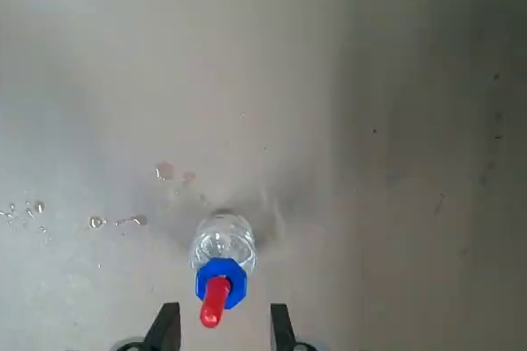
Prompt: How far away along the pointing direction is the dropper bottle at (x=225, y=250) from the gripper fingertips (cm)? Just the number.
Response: 10.0

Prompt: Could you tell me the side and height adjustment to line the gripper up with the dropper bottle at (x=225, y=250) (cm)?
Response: left by 0.7; up by 0.4

